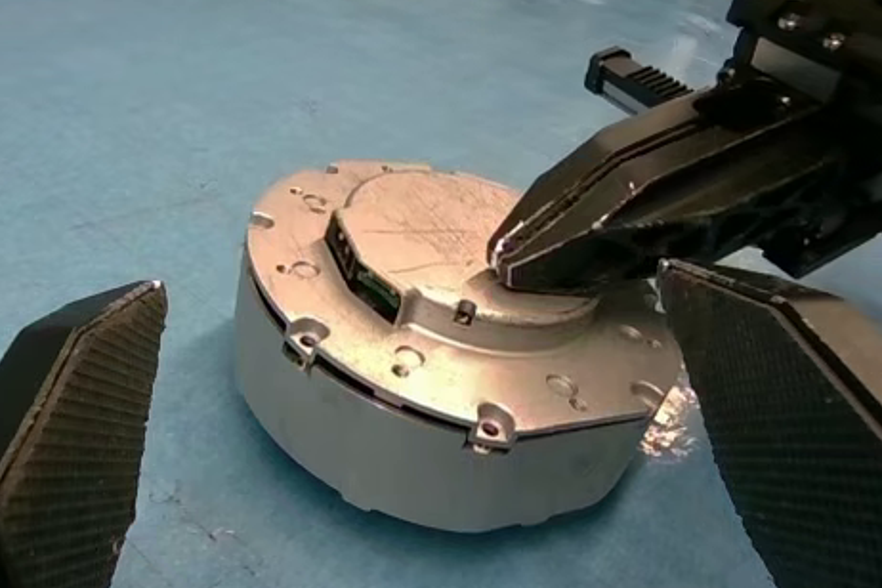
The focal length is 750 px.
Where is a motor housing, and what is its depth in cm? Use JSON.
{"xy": [428, 449], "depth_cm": 12.6}
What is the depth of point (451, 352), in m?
0.135
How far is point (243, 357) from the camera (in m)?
0.151
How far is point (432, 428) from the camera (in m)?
0.124
